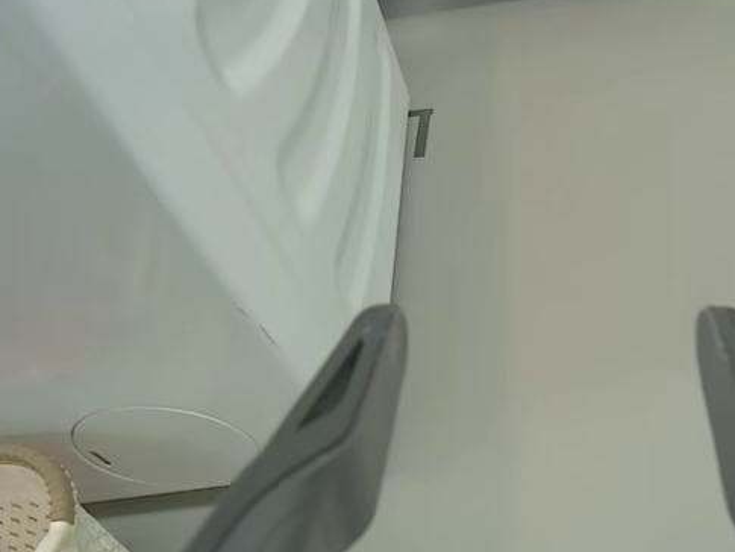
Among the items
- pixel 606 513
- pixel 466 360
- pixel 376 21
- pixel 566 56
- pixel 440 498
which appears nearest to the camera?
pixel 606 513

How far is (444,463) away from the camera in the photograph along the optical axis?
0.505 m

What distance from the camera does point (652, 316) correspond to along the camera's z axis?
529 mm

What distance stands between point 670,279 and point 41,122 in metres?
0.435

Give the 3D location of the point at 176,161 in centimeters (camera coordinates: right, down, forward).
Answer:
(-7.6, -4.7, 32.5)

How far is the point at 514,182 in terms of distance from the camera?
668 millimetres

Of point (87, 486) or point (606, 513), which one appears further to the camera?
point (87, 486)

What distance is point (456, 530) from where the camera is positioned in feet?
1.548

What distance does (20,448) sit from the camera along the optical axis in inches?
17.14

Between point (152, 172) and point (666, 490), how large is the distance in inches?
13.56

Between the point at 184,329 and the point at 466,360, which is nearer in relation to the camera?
the point at 184,329

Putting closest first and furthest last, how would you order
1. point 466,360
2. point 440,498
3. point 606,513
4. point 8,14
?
1. point 8,14
2. point 606,513
3. point 440,498
4. point 466,360

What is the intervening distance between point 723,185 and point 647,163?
72mm

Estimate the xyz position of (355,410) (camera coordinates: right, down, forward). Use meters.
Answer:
(-0.001, 0.015, 0.085)

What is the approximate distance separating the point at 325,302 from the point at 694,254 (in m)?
0.299

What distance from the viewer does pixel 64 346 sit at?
1.314 ft

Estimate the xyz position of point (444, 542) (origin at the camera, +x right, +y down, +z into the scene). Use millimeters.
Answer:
(49, 166, 469)

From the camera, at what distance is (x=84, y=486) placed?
1.708 ft

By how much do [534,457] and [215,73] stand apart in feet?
1.001

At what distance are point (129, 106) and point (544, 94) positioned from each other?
1.738 ft

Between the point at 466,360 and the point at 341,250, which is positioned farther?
the point at 466,360

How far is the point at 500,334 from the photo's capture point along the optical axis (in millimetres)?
562

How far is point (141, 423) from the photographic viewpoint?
457 mm
